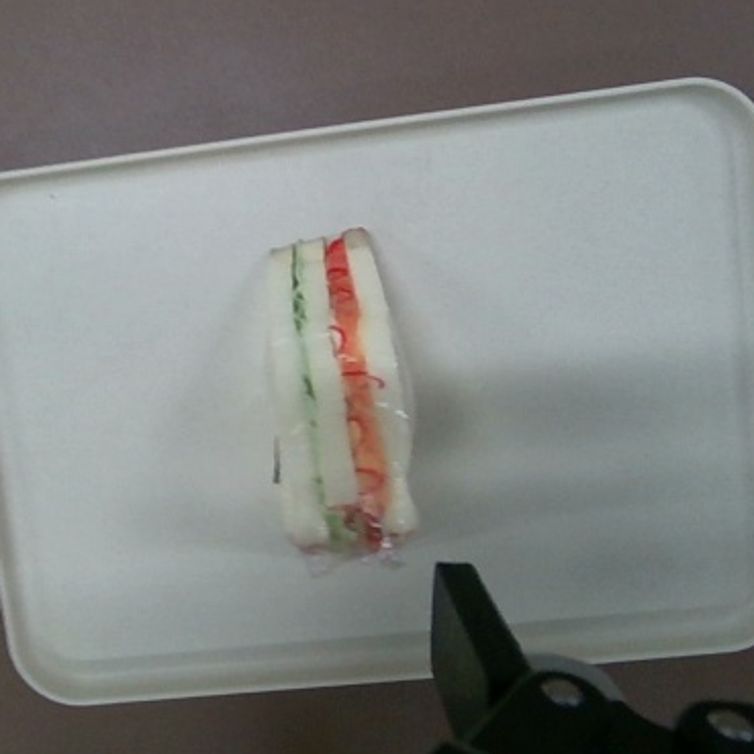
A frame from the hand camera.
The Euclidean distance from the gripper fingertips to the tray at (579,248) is 26.6cm.
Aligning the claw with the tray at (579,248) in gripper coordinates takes 15.7cm to the right and 5.1cm up.
